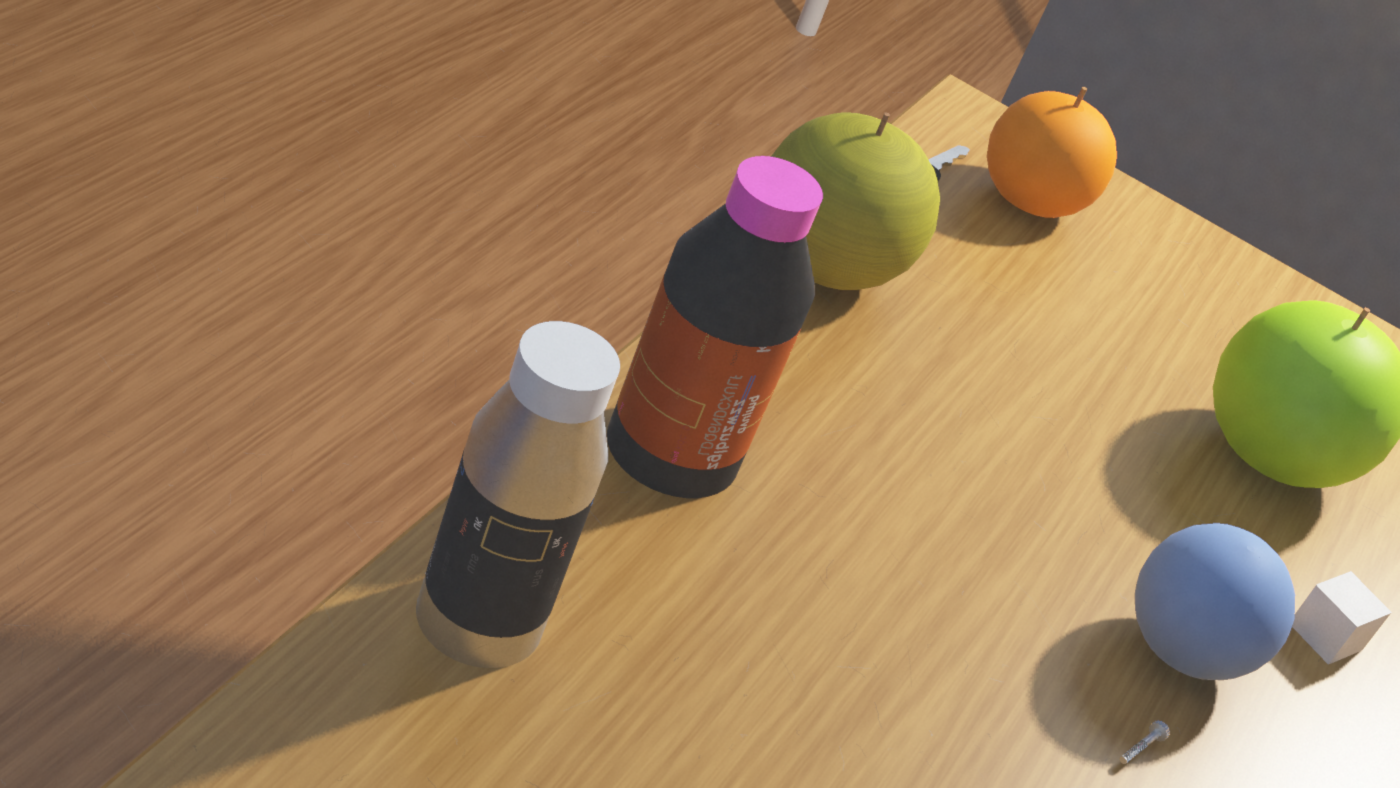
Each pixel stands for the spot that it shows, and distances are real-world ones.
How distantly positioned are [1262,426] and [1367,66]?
16.66 inches

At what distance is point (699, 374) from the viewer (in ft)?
2.246

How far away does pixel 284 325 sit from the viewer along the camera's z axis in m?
1.859

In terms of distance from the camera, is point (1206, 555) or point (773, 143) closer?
point (1206, 555)

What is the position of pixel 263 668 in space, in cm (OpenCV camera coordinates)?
(-13.3, 8.4, 60.6)

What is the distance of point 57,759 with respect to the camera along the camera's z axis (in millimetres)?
1436

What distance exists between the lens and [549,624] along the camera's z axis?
0.655 metres

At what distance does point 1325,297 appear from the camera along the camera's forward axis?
3.184 feet

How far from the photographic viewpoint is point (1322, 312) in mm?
814

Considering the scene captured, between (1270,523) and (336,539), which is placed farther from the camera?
(336,539)

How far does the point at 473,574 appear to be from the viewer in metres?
0.608

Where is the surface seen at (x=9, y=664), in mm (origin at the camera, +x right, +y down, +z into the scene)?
(-516, 202, 1484)

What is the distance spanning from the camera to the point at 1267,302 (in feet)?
3.117

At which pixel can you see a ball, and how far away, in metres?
(1214, 602), 0.696 metres

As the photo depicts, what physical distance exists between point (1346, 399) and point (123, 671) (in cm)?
102.2

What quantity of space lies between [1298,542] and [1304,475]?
0.028 meters

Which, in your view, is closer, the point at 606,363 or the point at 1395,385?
the point at 606,363

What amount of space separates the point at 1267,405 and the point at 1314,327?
3.7 cm
